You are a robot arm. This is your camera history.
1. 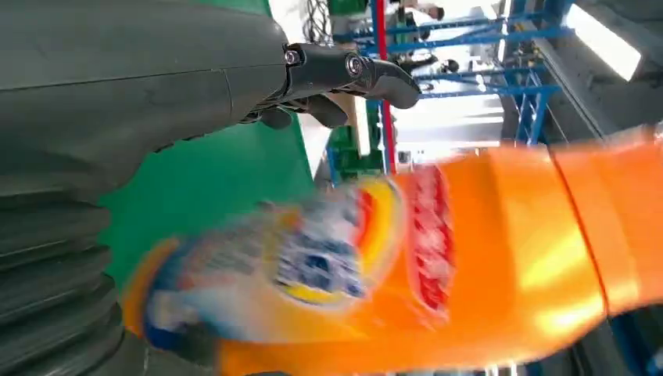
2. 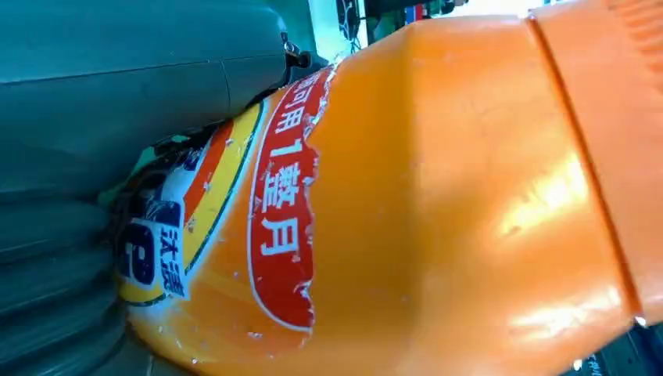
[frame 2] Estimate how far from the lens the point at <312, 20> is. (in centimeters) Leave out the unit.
71.1
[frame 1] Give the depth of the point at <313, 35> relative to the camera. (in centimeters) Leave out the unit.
91.9
